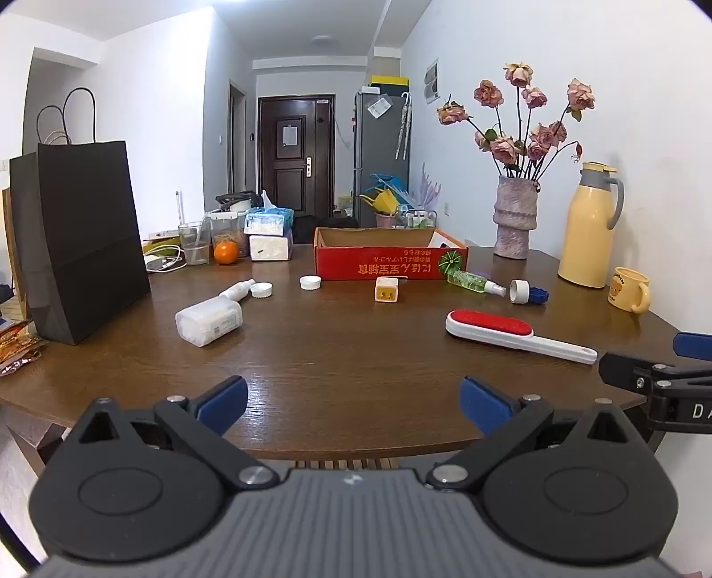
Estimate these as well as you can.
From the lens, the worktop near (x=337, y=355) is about 0.426m away.
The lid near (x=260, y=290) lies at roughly 0.599m from the camera.
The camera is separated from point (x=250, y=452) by 0.272m.
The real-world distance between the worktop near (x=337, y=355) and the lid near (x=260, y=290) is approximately 0.246m.
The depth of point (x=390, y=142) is 3.174m.
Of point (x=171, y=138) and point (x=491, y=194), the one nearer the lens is point (x=491, y=194).
